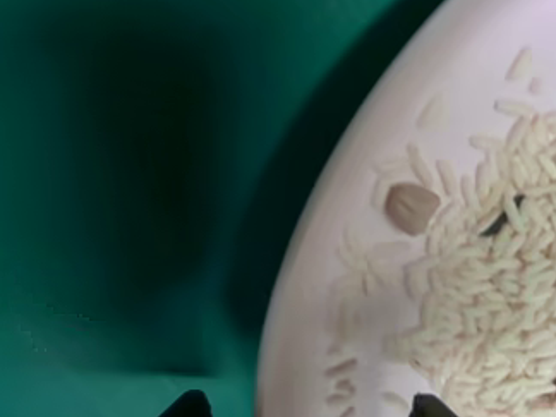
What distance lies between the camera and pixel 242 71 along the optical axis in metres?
0.087

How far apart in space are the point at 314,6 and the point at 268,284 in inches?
1.79

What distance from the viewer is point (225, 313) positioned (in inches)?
3.78

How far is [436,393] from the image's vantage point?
0.332 feet

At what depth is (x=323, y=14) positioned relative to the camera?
8.7 centimetres

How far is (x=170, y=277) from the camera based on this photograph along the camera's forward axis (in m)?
0.096

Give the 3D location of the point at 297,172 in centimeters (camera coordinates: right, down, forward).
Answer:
(0.3, -0.6, 9.0)

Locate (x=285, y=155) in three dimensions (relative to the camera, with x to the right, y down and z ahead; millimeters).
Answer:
(1, -8, 89)

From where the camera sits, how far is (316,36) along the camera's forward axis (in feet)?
0.285

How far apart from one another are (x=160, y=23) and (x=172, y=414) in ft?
0.195

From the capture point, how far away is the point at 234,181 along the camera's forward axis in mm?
90

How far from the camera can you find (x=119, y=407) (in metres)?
0.105

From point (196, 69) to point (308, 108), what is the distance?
0.019m

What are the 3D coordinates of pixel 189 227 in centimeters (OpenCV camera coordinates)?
(-1.4, 0.3, 9.2)

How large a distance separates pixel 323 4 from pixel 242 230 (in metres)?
0.038

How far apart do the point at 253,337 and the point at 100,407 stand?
33 millimetres

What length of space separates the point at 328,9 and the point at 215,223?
0.038 m

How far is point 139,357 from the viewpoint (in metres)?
0.102
